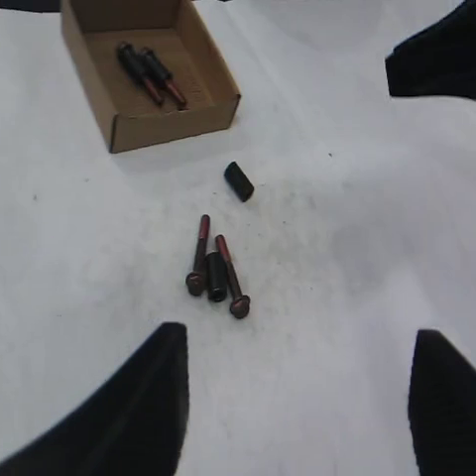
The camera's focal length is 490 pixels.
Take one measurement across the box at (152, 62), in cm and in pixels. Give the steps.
Real span ≈ 13.6 cm
Endpoints: (81, 78), (216, 48)
Span in pixels = √((216 - 81)² + (78 - 48)²) = 138 px
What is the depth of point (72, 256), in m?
0.398
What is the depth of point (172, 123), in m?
0.475
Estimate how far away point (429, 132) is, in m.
0.666
